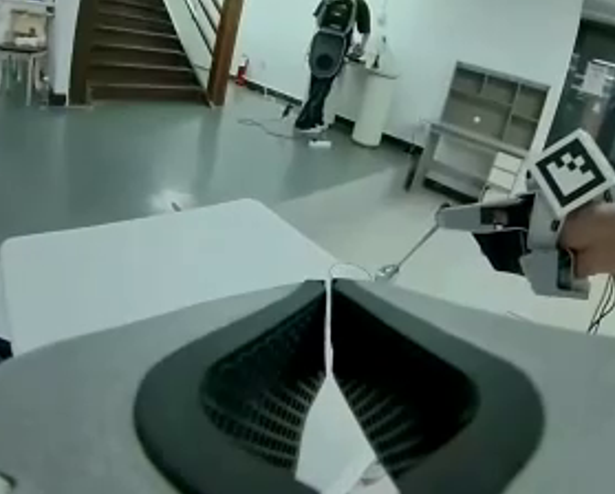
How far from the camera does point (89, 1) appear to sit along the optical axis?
1788 millimetres

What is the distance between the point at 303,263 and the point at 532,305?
182.3cm

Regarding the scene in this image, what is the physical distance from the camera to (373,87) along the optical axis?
9.226 feet

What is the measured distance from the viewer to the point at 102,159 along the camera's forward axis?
176.7 centimetres

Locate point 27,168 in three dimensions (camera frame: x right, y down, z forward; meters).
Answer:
(-1.487, -0.289, 1.481)

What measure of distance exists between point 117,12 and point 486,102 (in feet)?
13.209

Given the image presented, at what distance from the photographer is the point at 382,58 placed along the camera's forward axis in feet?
10.144

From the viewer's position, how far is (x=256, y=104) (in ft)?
11.849

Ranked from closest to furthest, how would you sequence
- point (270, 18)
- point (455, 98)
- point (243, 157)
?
point (243, 157), point (455, 98), point (270, 18)

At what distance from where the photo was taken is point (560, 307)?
6.285ft

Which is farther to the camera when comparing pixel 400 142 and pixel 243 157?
pixel 400 142

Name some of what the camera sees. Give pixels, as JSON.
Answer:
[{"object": "spoon", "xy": [419, 243]}]

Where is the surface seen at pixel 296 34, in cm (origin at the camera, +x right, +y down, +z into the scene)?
(-18.9, -271.1, 368.3)

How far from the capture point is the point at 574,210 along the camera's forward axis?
25.8cm

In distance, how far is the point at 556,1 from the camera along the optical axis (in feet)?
6.170

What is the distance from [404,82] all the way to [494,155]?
1.199 meters

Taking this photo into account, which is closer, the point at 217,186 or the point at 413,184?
the point at 217,186

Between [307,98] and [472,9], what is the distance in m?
1.867
